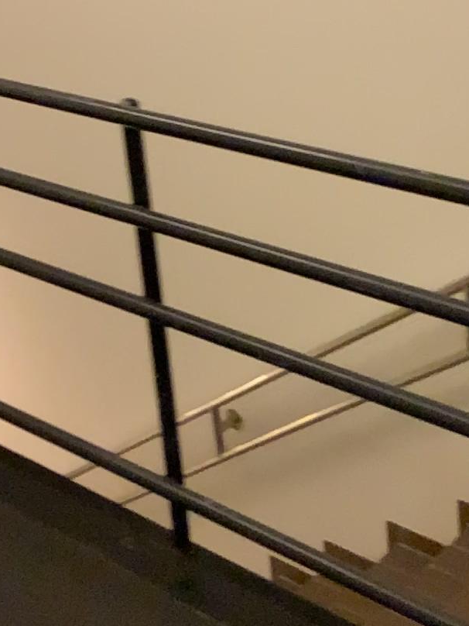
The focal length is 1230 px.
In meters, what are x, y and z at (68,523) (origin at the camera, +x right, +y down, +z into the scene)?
(-0.32, 0.41, 2.51)

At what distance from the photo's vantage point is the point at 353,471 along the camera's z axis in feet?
12.8

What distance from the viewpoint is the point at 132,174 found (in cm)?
202

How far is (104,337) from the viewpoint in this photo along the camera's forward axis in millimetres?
4537

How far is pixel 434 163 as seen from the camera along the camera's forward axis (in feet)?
10.2

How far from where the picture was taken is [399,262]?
10.7ft

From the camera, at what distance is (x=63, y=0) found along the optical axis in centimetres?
395

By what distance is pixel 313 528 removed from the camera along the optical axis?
404cm

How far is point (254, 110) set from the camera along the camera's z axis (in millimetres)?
3532

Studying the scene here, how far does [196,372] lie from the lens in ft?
13.7
